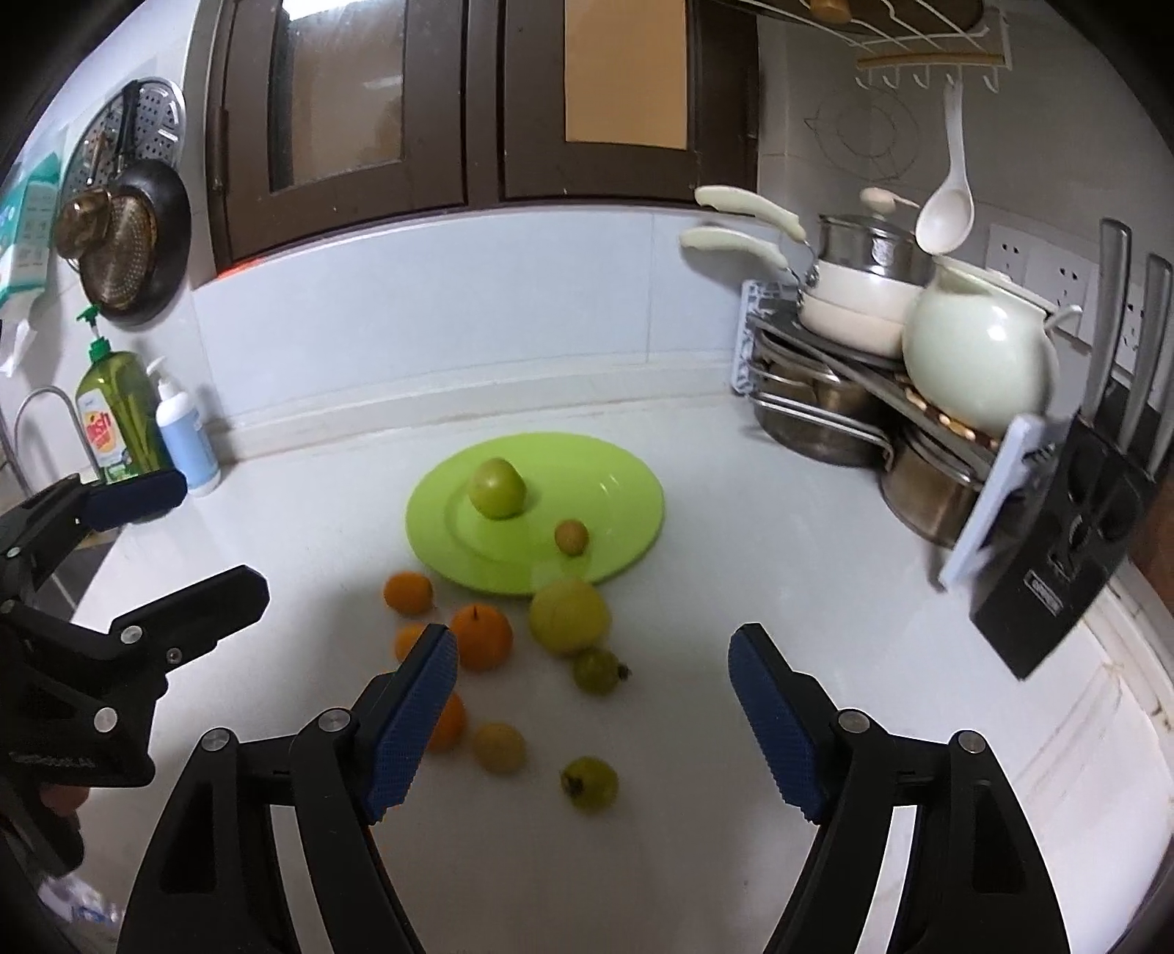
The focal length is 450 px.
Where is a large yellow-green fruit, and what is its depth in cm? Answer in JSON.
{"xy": [569, 615], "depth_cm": 25.5}
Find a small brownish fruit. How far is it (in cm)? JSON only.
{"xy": [571, 536], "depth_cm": 33.5}
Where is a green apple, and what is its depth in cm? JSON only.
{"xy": [497, 489], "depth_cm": 35.5}
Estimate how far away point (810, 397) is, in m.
0.430
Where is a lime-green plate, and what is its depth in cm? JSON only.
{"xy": [624, 544], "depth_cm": 34.2}
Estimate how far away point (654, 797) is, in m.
0.202
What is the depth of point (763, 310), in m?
0.512
